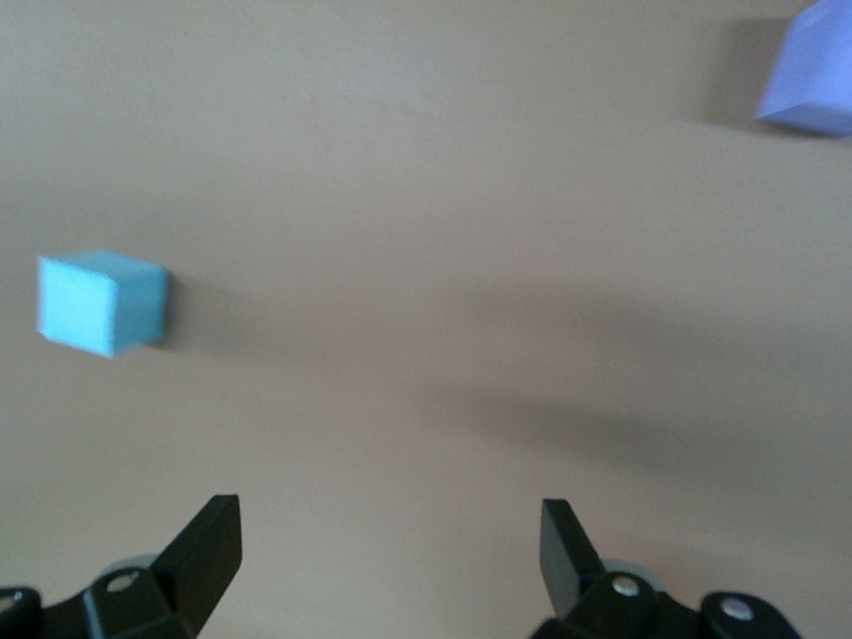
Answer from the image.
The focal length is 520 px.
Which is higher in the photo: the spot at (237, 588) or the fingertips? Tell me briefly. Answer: In the photo, the fingertips appear higher than the spot at (237, 588).
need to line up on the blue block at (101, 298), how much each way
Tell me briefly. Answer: Roughly 22.2 centimeters left and 5.2 centimeters up.
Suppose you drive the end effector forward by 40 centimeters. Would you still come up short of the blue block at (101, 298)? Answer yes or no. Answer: no
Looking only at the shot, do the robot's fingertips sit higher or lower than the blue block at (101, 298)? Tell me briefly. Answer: In the shot, the robot's fingertips appear lower than the blue block at (101, 298).
